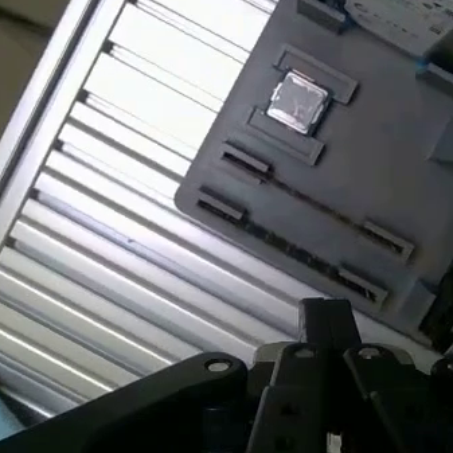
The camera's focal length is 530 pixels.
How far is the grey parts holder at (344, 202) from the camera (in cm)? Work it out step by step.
Physical size ≈ 16.7 cm
Edge pixels: (303, 279), (417, 68)
Size in pixels = √((417 − 303)² + (279 − 68)²) = 240 px
Depth = focal length × physical size / size in pixels = 530 × 16.7 / 240 = 36.9 cm
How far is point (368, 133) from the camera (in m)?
0.368
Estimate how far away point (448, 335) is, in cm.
30.6
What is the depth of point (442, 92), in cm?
36.2
